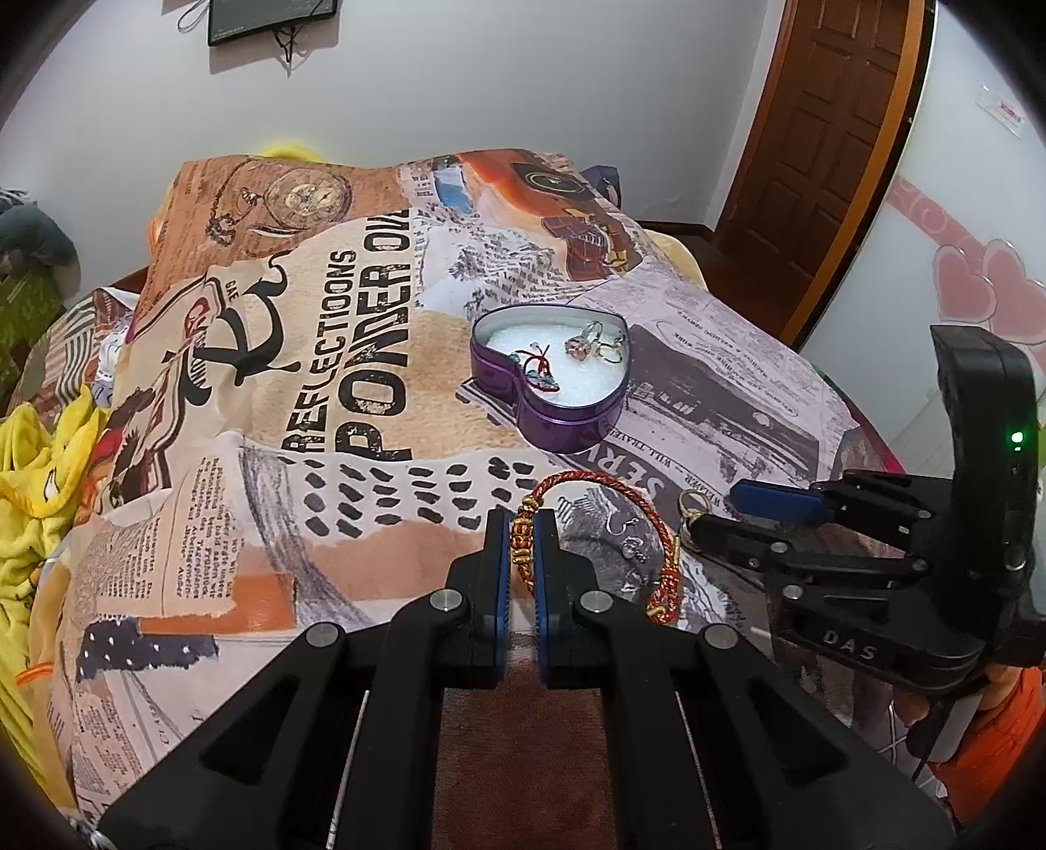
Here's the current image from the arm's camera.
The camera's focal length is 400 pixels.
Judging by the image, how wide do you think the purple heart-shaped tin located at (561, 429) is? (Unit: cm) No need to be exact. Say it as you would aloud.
nine centimetres
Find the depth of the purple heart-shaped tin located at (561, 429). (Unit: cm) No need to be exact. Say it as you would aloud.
twenty-one centimetres
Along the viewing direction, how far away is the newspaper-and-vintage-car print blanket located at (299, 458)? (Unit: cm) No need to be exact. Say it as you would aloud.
seventeen centimetres
